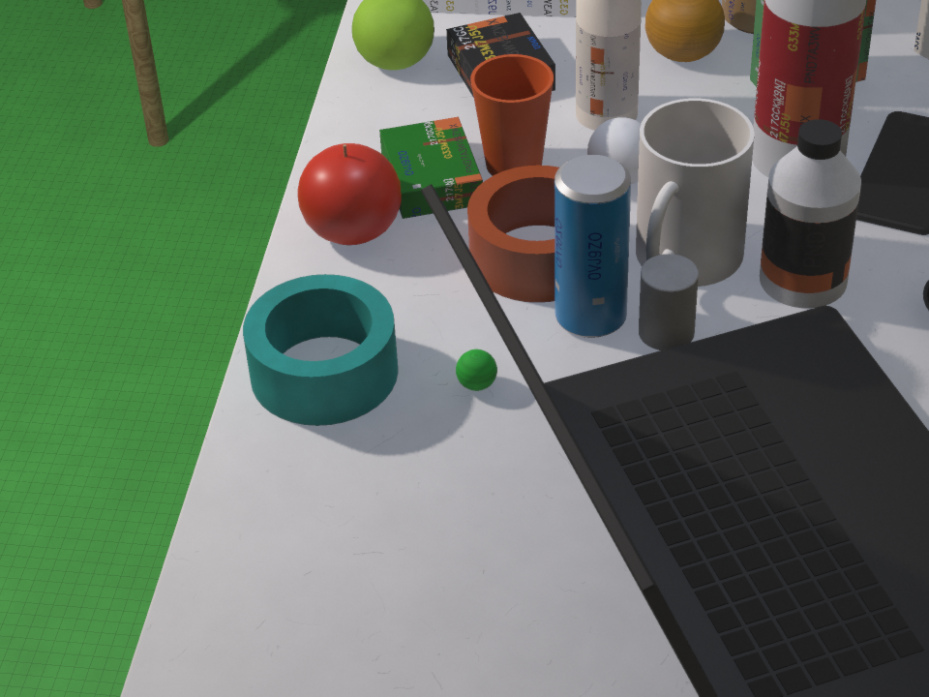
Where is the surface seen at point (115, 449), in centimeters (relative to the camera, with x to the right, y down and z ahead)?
(-40.3, 11.7, 215.7)

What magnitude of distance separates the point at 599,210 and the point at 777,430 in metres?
0.19

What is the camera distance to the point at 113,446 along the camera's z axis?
2160 mm

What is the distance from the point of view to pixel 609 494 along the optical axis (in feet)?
4.08

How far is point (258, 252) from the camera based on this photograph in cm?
240.5

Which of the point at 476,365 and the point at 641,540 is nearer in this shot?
the point at 641,540

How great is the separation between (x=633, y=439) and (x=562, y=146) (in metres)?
0.35

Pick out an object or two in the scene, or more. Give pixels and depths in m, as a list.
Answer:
- mug (693, 194): 1.348 m
- bottle (810, 220): 1.330 m

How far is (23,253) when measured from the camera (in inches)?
95.31

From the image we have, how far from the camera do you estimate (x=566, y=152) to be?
1.53m

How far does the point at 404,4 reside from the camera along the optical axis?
158.9cm

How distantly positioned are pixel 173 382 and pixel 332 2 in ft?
2.73

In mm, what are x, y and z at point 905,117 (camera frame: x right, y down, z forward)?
(363, -190, 1540)

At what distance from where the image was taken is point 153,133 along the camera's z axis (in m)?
2.56

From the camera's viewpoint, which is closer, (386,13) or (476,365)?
(476,365)

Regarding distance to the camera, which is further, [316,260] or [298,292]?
[316,260]

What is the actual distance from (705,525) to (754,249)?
0.30 m

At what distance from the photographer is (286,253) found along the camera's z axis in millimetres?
1455
